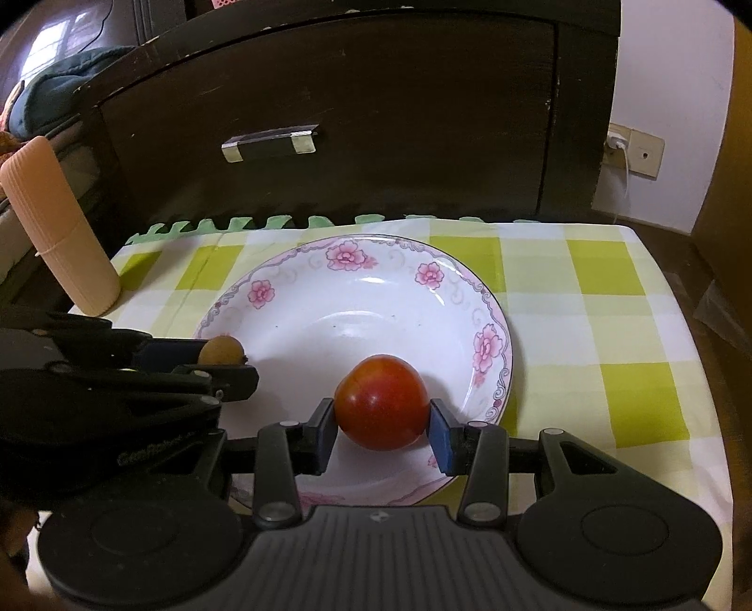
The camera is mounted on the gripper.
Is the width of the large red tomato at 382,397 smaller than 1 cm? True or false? False
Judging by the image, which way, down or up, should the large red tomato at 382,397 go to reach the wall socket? Up
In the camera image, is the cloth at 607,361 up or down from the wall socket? Down
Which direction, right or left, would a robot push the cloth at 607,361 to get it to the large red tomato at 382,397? Left
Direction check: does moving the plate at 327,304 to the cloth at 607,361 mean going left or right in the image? Right
